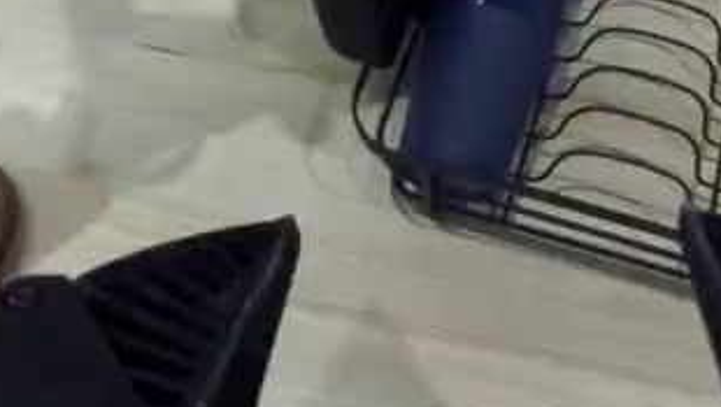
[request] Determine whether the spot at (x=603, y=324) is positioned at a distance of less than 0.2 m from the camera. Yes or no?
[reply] No
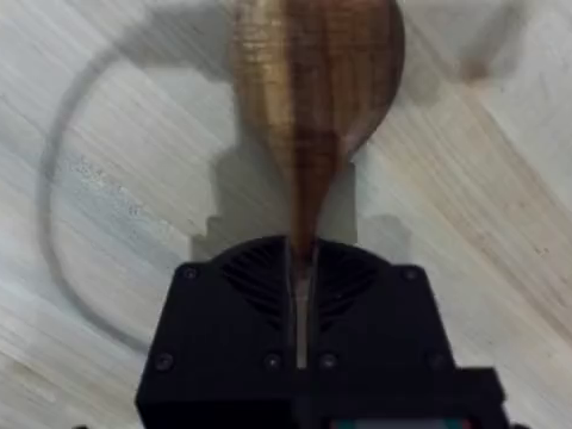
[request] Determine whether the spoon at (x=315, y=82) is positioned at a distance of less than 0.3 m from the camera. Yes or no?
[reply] Yes
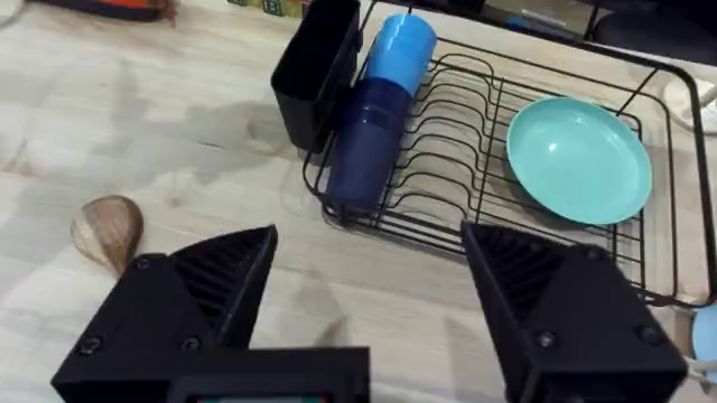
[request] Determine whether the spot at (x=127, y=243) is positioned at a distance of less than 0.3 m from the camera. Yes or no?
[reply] No
